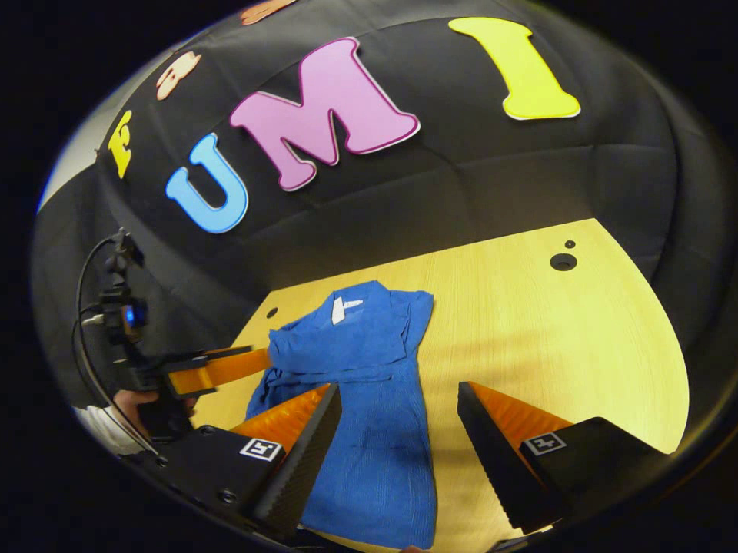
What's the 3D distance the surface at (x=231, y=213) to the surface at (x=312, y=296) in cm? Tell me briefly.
It's about 39 cm.
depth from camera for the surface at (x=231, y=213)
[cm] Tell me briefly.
Somewhere near 64 cm.
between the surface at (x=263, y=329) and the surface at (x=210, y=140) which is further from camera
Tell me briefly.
I think the surface at (x=263, y=329).
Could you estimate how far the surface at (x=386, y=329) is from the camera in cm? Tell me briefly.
47 cm.
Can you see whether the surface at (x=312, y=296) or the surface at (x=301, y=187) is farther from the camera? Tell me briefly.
The surface at (x=312, y=296) is deeper.
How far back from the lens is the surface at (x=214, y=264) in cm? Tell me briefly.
The depth is 86 cm.
